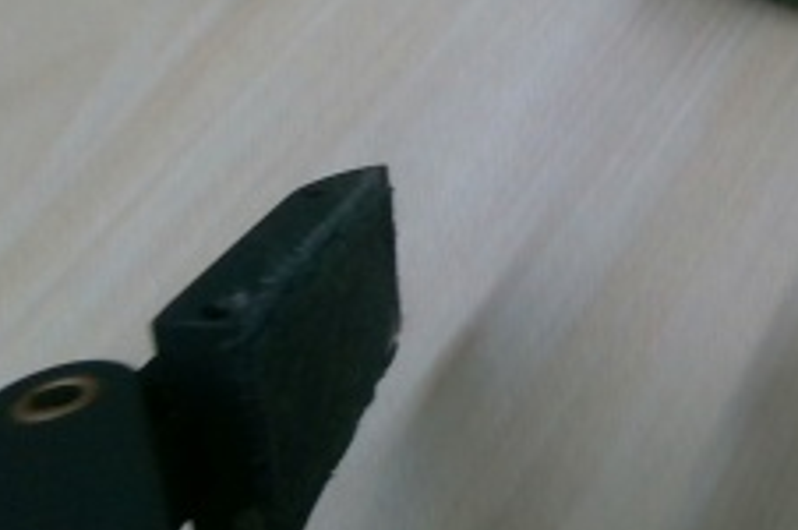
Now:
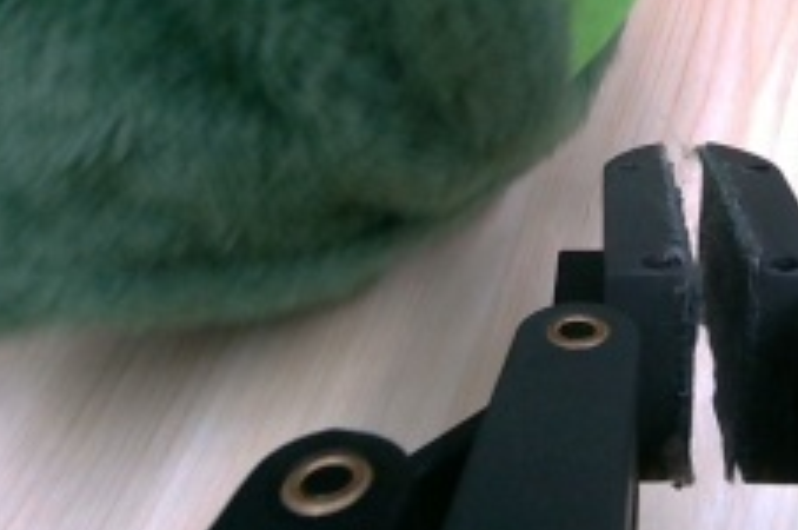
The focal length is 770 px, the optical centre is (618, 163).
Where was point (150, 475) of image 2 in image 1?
[681, 71]
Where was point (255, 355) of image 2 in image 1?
[758, 9]
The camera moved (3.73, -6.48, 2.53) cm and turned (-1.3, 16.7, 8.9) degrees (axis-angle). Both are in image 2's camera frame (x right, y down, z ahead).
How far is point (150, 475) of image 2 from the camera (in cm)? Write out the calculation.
In image 1: (681, 71)
Lens distortion: small
With the camera's turn undone = (681, 71) rotated by (1.3, -16.7, -8.9) degrees = (438, 60)
Shift in y = 60 - 475 = -415 px
Pixels from centre = 60 - 163 = -103 px
Depth = (focal length × move down - pixels from centre × move ahead) / shift = (770 × (-6.48) - (-103) × 2.53) / (-415) = (-4989.6 - (-260.59)) / (-415) = -4729.01 / (-415) = 11.4 cm
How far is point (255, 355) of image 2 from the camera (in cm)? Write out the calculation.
In image 1: (758, 9)
Lens distortion: small
With the camera's turn undone = (758, 9) rotated by (1.3, -16.7, -8.9) degrees = (506, -11)
Shift in y = -11 - 355 = -366 px
Pixels from centre = -11 - 163 = -174 px
Depth = (focal length × move down - pixels from centre × move ahead) / shift = (770 × (-6.48) - (-174) × 2.53) / (-366) = (-4989.6 - (-440.22)) / (-366) = -4549.38 / (-366) = 12.4 cm
